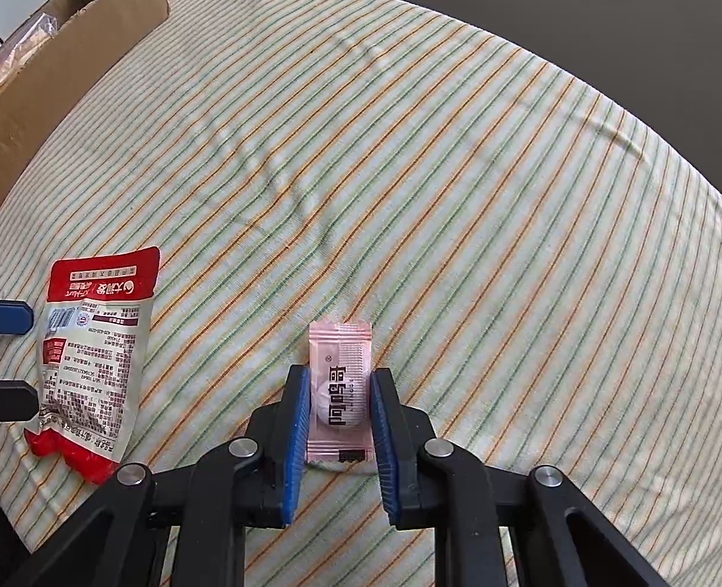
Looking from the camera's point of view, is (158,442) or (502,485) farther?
(158,442)

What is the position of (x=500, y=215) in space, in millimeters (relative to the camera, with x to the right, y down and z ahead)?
(65, -35, 157)

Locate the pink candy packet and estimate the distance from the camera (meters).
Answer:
(339,385), 0.121 meters

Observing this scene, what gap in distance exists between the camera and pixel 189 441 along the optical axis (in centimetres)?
13.5

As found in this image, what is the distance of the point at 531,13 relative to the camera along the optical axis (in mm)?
411

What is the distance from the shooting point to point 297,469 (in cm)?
8.1

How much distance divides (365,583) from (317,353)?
10.3 centimetres

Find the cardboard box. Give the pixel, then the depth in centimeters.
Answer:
[54,106], 16.5 centimeters

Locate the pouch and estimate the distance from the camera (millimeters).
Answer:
(96, 350), 140 millimeters

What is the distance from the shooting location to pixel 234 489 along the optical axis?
6.5cm

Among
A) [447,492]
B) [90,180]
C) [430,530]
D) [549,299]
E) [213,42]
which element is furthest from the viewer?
[213,42]

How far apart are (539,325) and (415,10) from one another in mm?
220

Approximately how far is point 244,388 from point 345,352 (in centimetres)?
4.9

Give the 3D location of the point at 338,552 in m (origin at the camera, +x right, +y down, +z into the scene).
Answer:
(-0.007, 0.107, 0.123)

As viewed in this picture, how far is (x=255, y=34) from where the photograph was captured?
19.3 centimetres

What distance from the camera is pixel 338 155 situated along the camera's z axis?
16.6 cm

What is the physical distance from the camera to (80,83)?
6.83 inches

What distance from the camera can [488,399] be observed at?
0.455ft

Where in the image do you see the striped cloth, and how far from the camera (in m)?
(512,207), 0.158 m

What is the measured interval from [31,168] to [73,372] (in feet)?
0.577

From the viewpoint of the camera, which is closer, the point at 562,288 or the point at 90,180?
the point at 562,288
